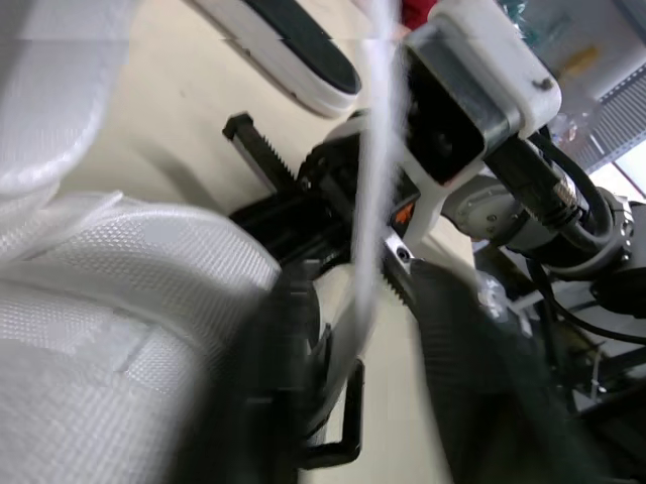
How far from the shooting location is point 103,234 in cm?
8.8

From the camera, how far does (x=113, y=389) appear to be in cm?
6.6

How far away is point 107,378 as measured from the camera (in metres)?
0.067

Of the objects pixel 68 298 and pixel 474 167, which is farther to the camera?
pixel 474 167

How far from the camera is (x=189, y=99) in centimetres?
22.5

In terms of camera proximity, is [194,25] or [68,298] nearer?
[68,298]

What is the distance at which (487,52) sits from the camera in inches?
4.22

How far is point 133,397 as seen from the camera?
0.219ft

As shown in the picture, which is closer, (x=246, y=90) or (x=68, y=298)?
(x=68, y=298)

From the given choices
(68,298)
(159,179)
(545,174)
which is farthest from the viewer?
(159,179)

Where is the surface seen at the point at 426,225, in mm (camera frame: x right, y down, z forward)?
(44, -7, 172)

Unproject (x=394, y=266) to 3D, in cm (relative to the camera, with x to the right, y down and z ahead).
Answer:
(2.5, 0.9, 14.6)

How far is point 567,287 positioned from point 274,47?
269 millimetres

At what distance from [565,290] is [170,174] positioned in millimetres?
276

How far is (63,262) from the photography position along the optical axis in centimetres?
8.2

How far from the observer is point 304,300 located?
0.264ft

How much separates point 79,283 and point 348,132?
0.110m

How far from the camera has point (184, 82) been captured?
0.757 feet

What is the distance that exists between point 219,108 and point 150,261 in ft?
0.574

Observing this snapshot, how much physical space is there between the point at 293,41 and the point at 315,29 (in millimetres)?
49

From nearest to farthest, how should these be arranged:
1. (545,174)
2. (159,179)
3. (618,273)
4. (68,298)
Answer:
(68,298), (545,174), (159,179), (618,273)

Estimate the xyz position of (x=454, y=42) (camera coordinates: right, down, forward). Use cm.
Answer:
(3.6, -5.5, 10.8)

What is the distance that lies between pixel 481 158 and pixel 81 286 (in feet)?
0.364
